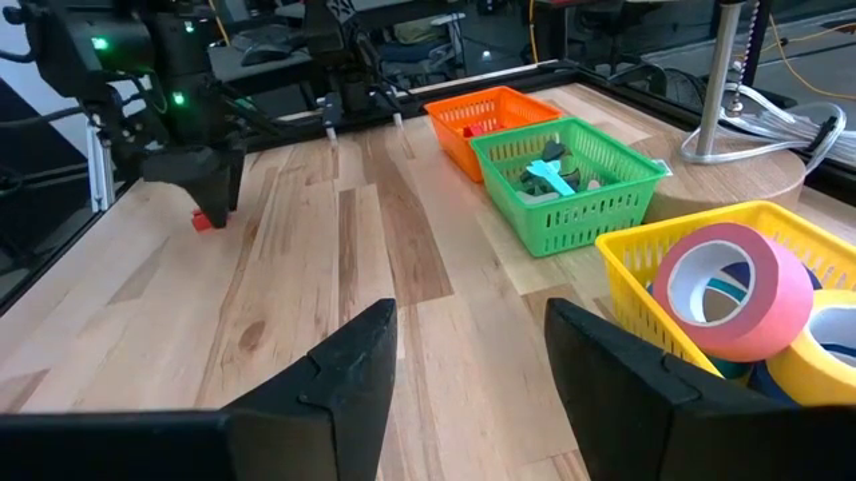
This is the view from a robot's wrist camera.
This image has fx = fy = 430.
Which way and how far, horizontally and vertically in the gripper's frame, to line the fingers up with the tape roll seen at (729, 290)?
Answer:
Move 149 millimetres to the right and 52 millimetres down.
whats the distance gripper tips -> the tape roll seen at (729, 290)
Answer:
195 millimetres from the fingertips.
